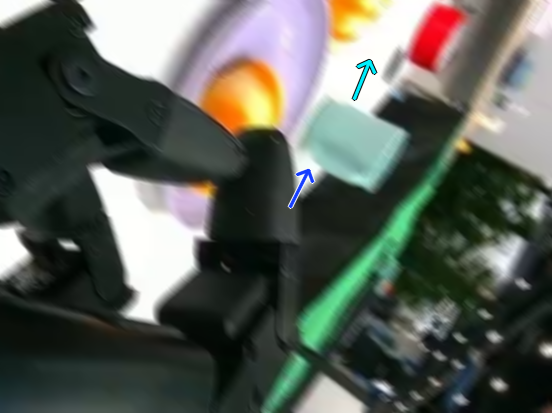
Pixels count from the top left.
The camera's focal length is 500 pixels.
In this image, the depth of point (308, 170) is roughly sixty-eight centimetres.
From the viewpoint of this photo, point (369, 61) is sixty-six centimetres away.
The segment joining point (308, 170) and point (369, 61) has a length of sixteen centimetres.
